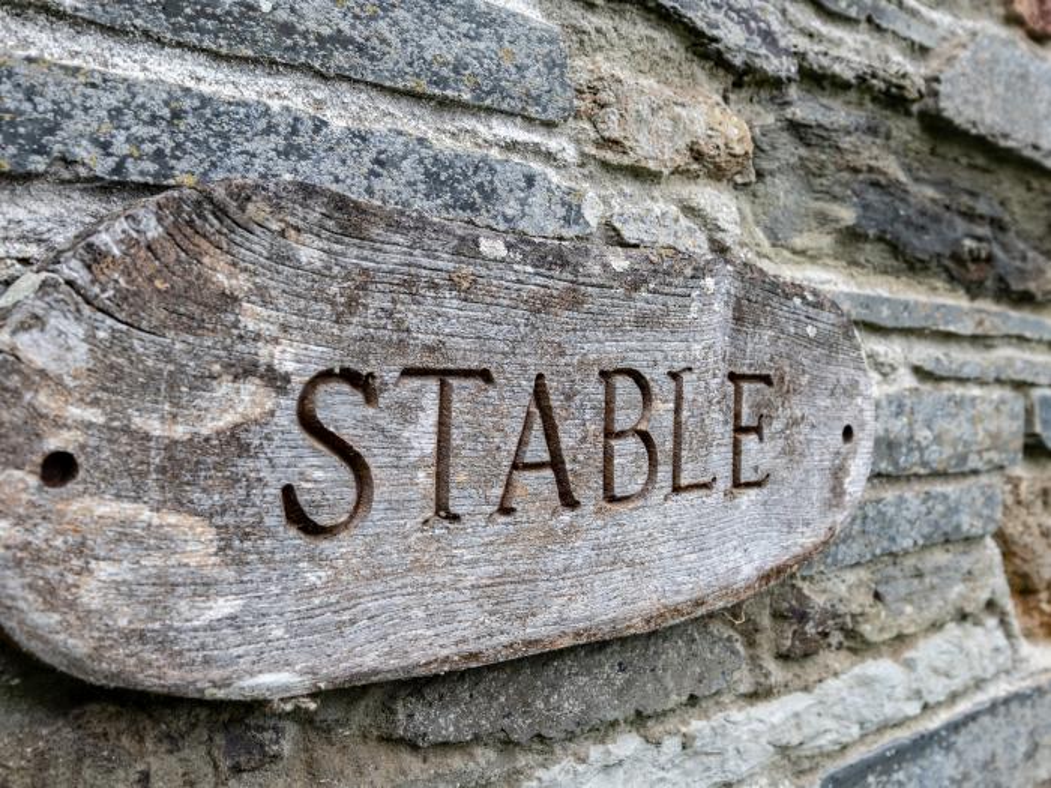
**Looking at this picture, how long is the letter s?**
The actual length of the letter s is close to 6.1 centimetres.

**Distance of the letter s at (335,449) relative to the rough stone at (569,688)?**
The segment joining the rough stone at (569,688) and the letter s at (335,449) has a length of 18.3 centimetres.

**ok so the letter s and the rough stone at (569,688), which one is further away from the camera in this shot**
Depth comparison of the letter s and the rough stone at (569,688): the farther is the rough stone.

